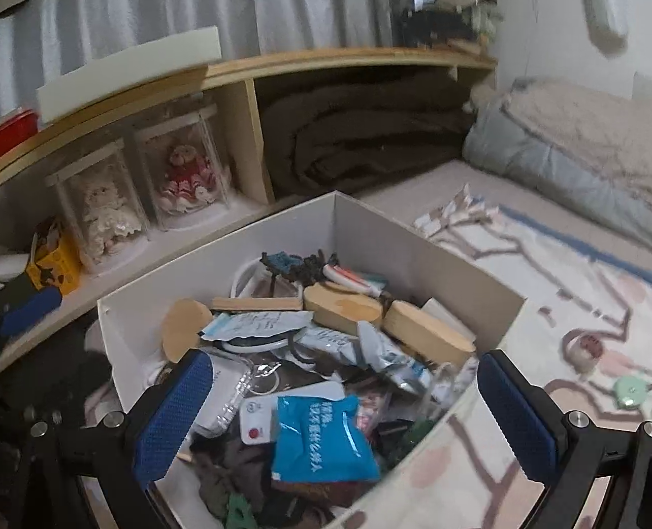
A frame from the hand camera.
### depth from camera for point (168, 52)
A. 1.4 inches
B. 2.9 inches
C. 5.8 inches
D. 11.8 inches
D

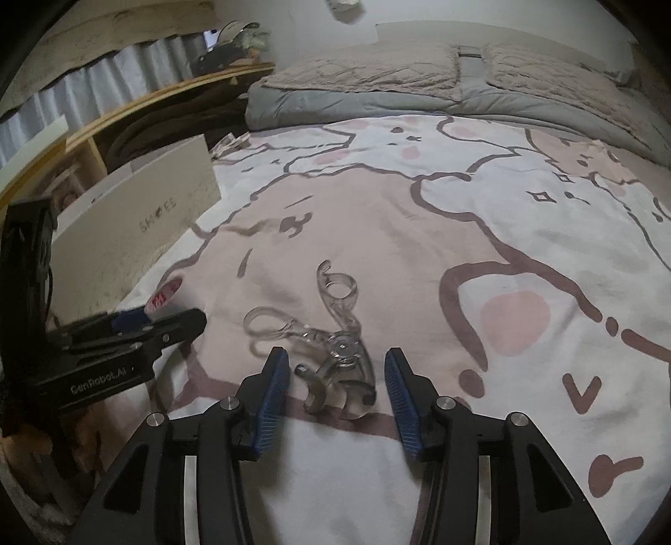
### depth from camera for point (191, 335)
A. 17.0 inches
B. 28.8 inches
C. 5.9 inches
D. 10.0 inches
C

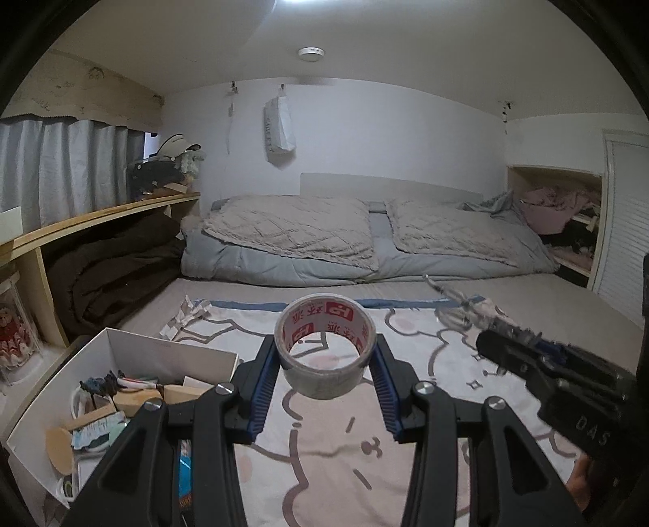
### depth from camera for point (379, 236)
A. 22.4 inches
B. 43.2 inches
B

